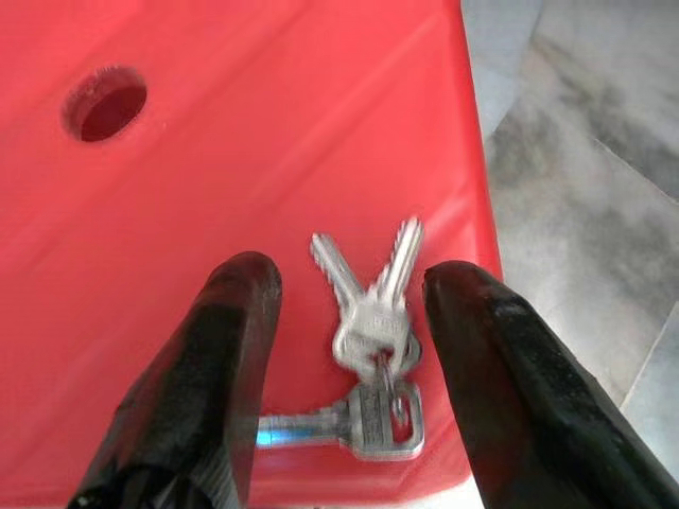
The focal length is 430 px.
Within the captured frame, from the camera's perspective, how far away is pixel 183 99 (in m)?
0.143

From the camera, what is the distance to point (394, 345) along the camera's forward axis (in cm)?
10.2

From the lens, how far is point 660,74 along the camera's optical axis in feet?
2.041

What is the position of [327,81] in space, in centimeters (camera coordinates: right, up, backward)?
(-0.4, 5.4, -14.0)

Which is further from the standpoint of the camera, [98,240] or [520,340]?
[98,240]

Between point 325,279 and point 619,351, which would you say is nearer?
point 325,279

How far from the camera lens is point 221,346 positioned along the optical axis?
0.062 meters

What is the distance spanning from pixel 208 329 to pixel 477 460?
0.046m

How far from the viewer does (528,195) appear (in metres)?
0.588

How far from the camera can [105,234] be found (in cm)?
12.5

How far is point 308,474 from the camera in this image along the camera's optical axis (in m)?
0.105

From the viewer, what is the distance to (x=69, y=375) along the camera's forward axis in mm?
110

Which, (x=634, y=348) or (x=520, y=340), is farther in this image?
(x=634, y=348)

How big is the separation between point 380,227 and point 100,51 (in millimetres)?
122

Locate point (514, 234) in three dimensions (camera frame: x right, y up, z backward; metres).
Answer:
(0.234, 0.018, -0.574)

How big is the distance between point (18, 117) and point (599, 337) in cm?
59.7

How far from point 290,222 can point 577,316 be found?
528mm

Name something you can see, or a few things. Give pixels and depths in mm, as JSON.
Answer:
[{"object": "keys", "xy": [371, 351], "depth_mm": 102}]
